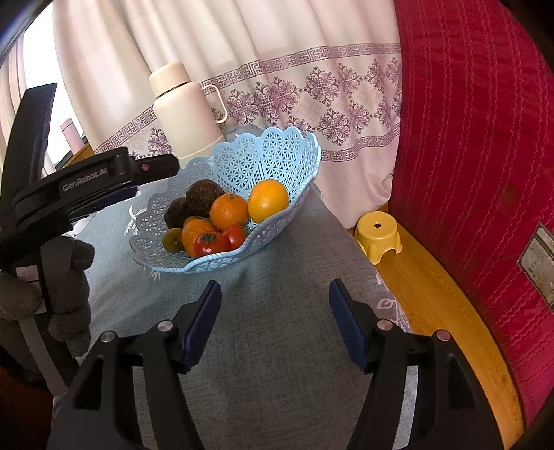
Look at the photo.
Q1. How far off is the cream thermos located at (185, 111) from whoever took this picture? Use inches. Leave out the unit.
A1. 14

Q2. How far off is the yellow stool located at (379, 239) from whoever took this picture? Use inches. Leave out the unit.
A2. 34

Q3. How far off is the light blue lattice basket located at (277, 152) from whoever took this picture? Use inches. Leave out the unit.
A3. 10

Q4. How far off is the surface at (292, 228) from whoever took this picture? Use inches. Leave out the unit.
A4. 8

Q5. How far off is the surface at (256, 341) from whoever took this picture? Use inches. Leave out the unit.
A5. 5

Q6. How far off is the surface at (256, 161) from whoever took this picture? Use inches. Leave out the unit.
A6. 11

